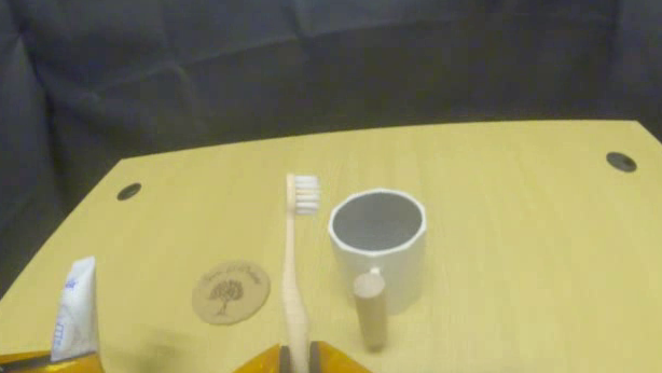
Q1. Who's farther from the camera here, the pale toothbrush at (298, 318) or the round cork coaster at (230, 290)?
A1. round cork coaster

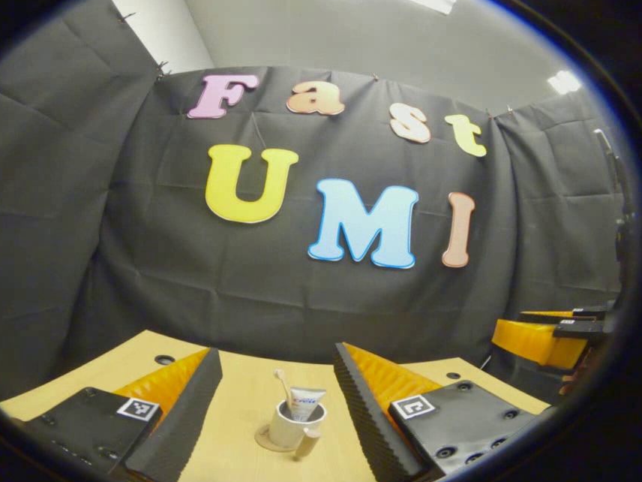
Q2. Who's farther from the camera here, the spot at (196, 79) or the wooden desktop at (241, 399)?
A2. spot at (196, 79)

